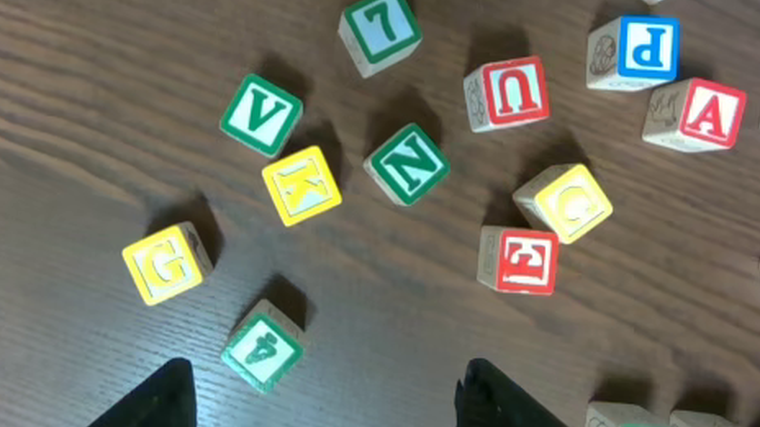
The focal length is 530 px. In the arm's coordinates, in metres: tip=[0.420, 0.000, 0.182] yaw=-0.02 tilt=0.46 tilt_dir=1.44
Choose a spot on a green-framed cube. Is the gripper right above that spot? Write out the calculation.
Green-framed cube: pixel (262, 113)
Spot straight below the gripper: (300, 267)
Offset right in the picture ≈ -0.019 m
Offset up in the picture ≈ 0.076 m
Picture right, in the arm's axes = (cos(yaw), sin(yaw)) = (cos(-0.02), sin(-0.02)) = (1.000, -0.020)
Picture up, in the arm's axes = (-sin(yaw), cos(yaw)) = (0.020, 1.000)
Move = offset right · picture right + offset up · picture up = -0.019 · (1.000, -0.020) + 0.076 · (0.020, 1.000) = (-0.017, 0.076) m
Target = tip + move = (0.420, 0.000) + (-0.017, 0.076) = (0.403, 0.076) m
Distance to move = √((-0.017)² + 0.076²) = 0.078 m
Lined up (within 0.02 m)? 0.078 ≥ 0.02, so no
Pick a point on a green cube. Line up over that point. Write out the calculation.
Green cube: pixel (379, 30)
Spot straight below the gripper: (300, 267)
Offset right in the picture ≈ 0.036 m
Offset up in the picture ≈ 0.117 m
Picture right, in the arm's axes = (cos(yaw), sin(yaw)) = (cos(-0.02), sin(-0.02)) = (1.000, -0.020)
Picture up, in the arm's axes = (-sin(yaw), cos(yaw)) = (0.020, 1.000)
Move = offset right · picture right + offset up · picture up = 0.036 · (1.000, -0.020) + 0.117 · (0.020, 1.000) = (0.038, 0.116) m
Target = tip + move = (0.420, 0.000) + (0.038, 0.116) = (0.458, 0.116) m
Distance to move = √(0.038² + 0.116²) = 0.122 m
Lined up before moving (within 0.02 m)? 0.122 ≥ 0.02, so no
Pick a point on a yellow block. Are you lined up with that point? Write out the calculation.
Yellow block: pixel (298, 179)
Spot straight below the gripper: (300, 267)
Offset right in the picture ≈ -0.002 m
Offset up in the picture ≈ 0.045 m
Picture right, in the arm's axes = (cos(yaw), sin(yaw)) = (cos(-0.02), sin(-0.02)) = (1.000, -0.020)
Picture up, in the arm's axes = (-sin(yaw), cos(yaw)) = (0.020, 1.000)
Move = offset right · picture right + offset up · picture up = -0.002 · (1.000, -0.020) + 0.045 · (0.020, 1.000) = (-0.001, 0.045) m
Target = tip + move = (0.420, 0.000) + (-0.001, 0.045) = (0.419, 0.045) m
Distance to move = √((-0.001)² + 0.045²) = 0.045 m
Lined up (within 0.02 m)? 0.045 ≥ 0.02, so no
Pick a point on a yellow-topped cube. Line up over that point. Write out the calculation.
Yellow-topped cube: pixel (167, 260)
Spot straight below the gripper: (300, 267)
Offset right in the picture ≈ -0.063 m
Offset up in the picture ≈ 0.006 m
Picture right, in the arm's axes = (cos(yaw), sin(yaw)) = (cos(-0.02), sin(-0.02)) = (1.000, -0.020)
Picture up, in the arm's axes = (-sin(yaw), cos(yaw)) = (0.020, 1.000)
Move = offset right · picture right + offset up · picture up = -0.063 · (1.000, -0.020) + 0.006 · (0.020, 1.000) = (-0.063, 0.007) m
Target = tip + move = (0.420, 0.000) + (-0.063, 0.007) = (0.357, 0.007) m
Distance to move = √((-0.063)² + 0.007²) = 0.063 m
Lined up before moving (within 0.02 m)? 0.063 ≥ 0.02, so no
